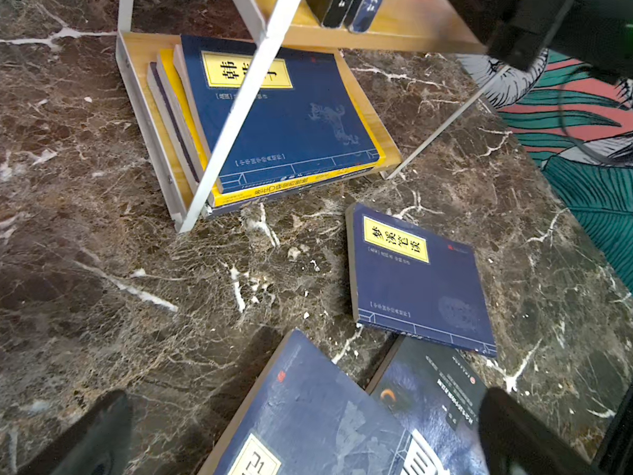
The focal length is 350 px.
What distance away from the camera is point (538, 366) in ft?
1.527

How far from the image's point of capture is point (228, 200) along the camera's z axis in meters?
0.290

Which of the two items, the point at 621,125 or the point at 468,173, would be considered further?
the point at 621,125

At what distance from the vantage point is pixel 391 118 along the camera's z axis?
55.6 centimetres

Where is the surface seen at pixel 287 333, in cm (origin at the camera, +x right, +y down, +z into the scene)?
(-2.5, 7.3, 30.1)

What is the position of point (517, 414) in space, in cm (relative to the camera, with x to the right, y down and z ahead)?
(4.5, 3.7, 8.5)

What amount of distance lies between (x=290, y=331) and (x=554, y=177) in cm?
73.2

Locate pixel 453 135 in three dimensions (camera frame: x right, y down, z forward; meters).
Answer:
(0.241, -0.171, 0.625)

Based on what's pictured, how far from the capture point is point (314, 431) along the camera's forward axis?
10.95 inches

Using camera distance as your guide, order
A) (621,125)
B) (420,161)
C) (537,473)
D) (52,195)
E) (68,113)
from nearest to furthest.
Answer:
(537,473), (52,195), (68,113), (420,161), (621,125)

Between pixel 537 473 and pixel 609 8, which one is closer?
pixel 537 473

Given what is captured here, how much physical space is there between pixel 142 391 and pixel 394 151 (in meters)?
0.364

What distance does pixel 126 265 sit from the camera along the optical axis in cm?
28.5

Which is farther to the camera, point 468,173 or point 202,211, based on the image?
point 468,173

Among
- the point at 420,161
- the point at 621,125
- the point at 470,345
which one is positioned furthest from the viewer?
the point at 621,125

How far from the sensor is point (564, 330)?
0.524 metres

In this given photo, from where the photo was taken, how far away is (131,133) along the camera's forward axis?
33.3cm

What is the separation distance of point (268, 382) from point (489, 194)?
485mm

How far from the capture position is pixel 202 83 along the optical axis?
0.286 m

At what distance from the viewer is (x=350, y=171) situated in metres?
0.366

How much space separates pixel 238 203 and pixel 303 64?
168 mm

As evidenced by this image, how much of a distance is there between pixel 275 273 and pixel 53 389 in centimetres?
18.3

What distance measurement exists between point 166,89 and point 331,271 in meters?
0.227
